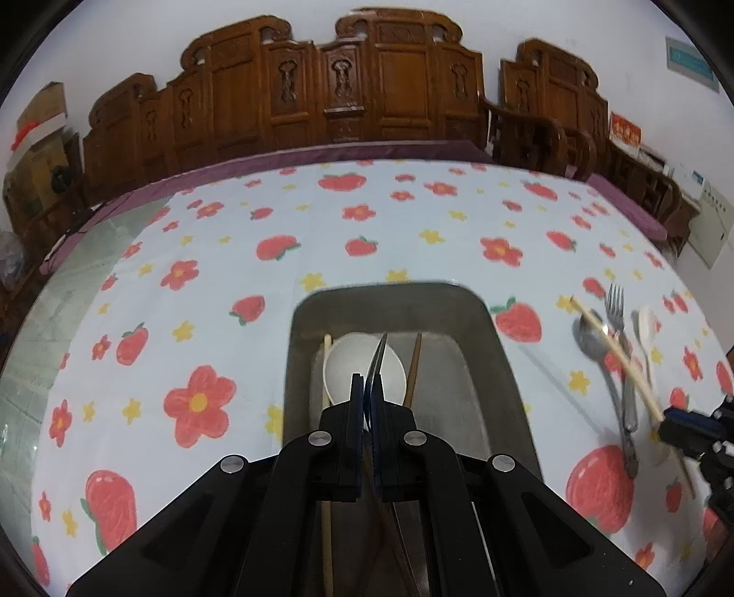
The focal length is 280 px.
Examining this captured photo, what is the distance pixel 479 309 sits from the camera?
0.17 meters

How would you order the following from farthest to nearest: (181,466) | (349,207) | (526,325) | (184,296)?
(349,207) → (184,296) → (526,325) → (181,466)

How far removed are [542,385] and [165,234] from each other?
1.750ft

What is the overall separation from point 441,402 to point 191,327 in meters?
0.23

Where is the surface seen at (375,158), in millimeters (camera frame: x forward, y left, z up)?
(834, -29, 506)

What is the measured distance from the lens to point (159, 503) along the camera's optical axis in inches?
4.95

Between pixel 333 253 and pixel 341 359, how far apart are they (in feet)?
0.51

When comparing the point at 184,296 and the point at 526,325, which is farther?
the point at 184,296

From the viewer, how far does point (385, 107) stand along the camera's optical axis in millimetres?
920

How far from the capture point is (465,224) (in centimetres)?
33.8

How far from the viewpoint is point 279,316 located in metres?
0.24

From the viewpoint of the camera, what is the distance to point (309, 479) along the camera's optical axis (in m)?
0.06

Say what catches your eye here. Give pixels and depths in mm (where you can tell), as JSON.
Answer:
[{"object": "brown chopstick", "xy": [414, 368], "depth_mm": 201}, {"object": "thin dark blade-like utensil", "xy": [379, 358]}, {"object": "pale chopstick", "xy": [327, 344]}]

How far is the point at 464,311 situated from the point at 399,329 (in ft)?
0.17

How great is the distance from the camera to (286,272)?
281 mm

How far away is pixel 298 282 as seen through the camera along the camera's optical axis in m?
0.27

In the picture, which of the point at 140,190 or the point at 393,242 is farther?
the point at 140,190

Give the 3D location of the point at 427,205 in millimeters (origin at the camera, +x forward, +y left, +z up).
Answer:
(371, -85, 149)
